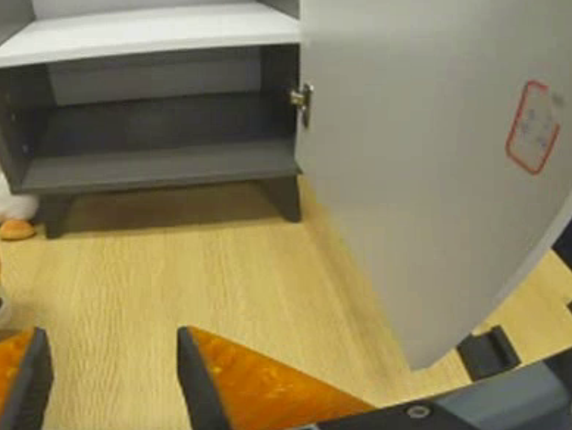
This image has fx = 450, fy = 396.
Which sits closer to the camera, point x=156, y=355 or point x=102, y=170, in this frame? point x=156, y=355
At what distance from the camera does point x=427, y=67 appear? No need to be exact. 31 cm
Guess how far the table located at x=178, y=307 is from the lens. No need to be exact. 56 cm
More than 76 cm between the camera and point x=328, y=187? no
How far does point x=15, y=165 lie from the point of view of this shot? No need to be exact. 54 cm
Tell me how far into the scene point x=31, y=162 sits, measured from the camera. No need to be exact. 61 cm
